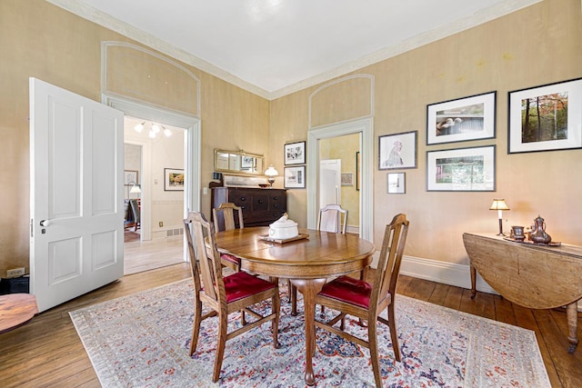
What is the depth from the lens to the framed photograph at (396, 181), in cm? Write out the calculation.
Opposite edges: (396, 172), (396, 194)
Actual size across the line of sight ≈ 30.6 cm
Apparent size = 194 - 172 = 22 px
Focal length ≈ 260 px
Depth = focal length · actual size / apparent size = 260 · 30.6 / 22 = 361.6 cm
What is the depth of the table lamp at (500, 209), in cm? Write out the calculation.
Opposite edges: (504, 200), (497, 234)
Actual size across the line of sight ≈ 35.5 cm
Apparent size = √((504 - 497)² + (234 - 200)²) = 35 px
Depth = focal length · actual size / apparent size = 260 · 35.5 / 35 = 263.7 cm
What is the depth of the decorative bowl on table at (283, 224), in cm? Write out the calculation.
Opposite edges: (268, 231), (298, 231)
Actual size across the line of sight ≈ 24.2 cm
Apparent size = 298 - 268 = 30 px
Depth = focal length · actual size / apparent size = 260 · 24.2 / 30 = 209.7 cm
